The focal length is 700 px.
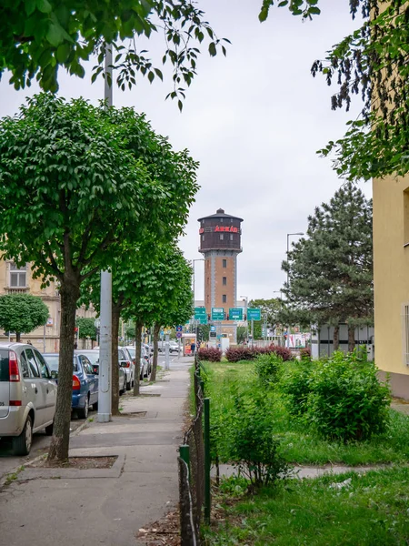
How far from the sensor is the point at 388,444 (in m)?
9.93

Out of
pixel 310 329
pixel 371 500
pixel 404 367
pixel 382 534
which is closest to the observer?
pixel 382 534

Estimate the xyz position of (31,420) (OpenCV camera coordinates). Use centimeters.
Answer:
(-278, 237, 1131)

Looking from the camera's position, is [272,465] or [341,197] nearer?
[272,465]

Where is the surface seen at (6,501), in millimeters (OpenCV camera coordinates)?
(-1998, 2311, 7121)

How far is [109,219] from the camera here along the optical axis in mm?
9898

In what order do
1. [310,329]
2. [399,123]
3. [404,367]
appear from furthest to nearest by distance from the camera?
[310,329] > [404,367] > [399,123]

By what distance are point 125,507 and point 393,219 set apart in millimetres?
14577

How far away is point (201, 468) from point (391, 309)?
14.9 meters

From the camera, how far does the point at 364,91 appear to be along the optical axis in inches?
324

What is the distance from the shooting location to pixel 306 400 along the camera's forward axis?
12.1m

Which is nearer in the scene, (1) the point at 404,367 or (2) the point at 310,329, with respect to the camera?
(1) the point at 404,367

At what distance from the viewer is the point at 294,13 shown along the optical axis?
21.4 feet

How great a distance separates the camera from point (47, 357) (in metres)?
17.3

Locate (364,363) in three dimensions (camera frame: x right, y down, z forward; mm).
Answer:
(2602, 1475, 11492)

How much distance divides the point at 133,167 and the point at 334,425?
4.67 meters

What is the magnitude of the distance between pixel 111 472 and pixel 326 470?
2628 millimetres

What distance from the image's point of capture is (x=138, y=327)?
955 inches

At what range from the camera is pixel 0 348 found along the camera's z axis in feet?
35.1

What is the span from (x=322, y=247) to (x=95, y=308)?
29139 millimetres

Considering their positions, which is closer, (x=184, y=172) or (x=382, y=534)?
(x=382, y=534)

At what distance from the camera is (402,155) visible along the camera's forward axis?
7.73m

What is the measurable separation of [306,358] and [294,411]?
1.94 meters
